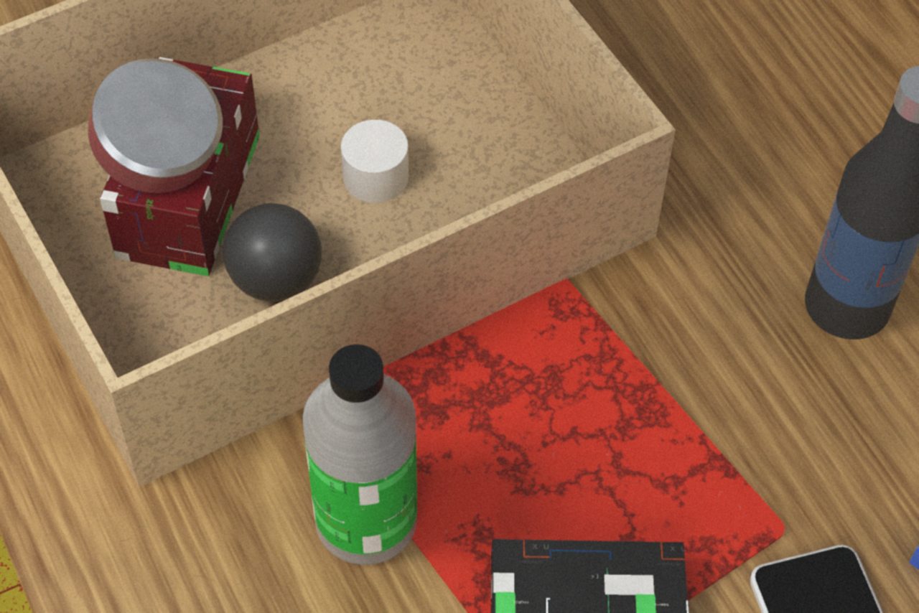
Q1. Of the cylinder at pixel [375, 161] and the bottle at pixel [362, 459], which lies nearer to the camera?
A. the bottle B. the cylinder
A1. A

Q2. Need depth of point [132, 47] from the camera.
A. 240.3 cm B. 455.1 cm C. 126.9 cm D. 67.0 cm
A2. C

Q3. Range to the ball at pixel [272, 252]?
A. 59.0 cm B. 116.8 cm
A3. B

